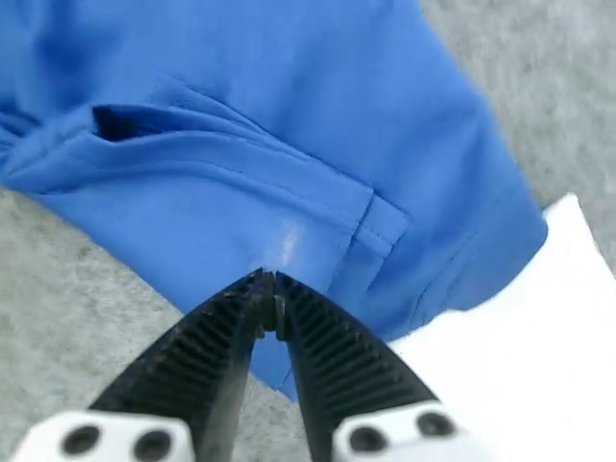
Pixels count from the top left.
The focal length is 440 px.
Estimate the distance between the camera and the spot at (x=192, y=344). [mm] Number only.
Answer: 99
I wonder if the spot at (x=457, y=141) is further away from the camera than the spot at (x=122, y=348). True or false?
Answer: false
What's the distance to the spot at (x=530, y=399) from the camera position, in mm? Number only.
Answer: 203
